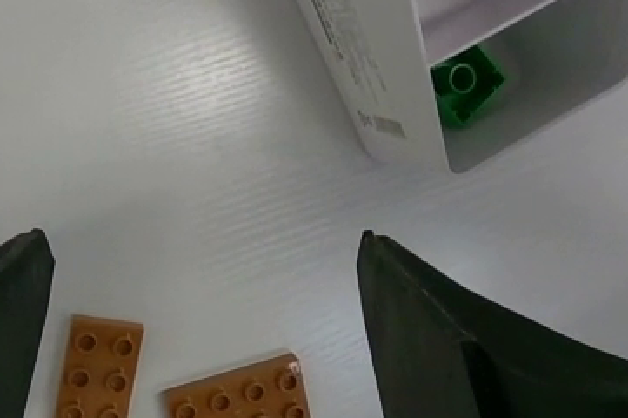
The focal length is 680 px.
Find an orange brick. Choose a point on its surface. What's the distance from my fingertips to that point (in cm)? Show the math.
Where the fingertips would meet: at (201, 249), depth ~ 14.9 cm
Orange brick: at (105, 347), depth ~ 29.6 cm
Ahead = object depth - fingertip depth = 29.6 - 14.9 = 14.7 cm
Right of the fingertips ~ -4.9 cm
Down from the fingertips ~ 6.1 cm
Straight-line distance = sqrt(ahead**2 + right**2 + down**2) = sqrt(14.7**2 + (-4.9)**2 + 6.1**2) = 16.7 cm
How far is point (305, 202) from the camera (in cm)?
31.8
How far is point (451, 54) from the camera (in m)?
0.231
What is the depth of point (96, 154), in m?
0.296
